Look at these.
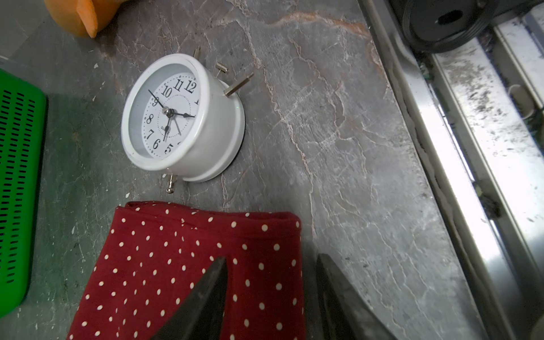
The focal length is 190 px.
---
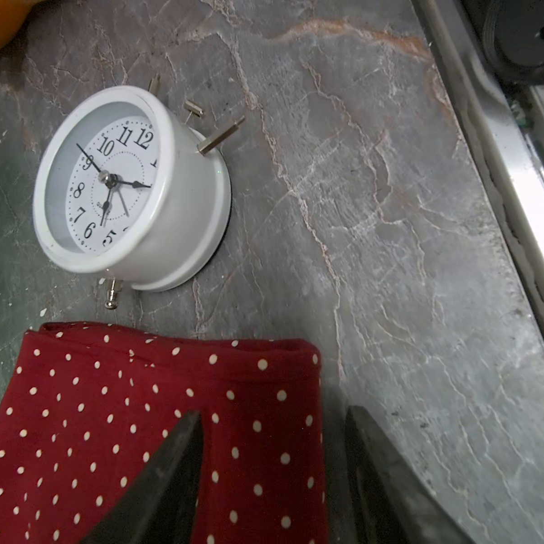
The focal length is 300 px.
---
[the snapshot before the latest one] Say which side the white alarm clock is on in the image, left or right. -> Left.
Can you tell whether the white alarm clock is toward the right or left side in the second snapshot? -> Left.
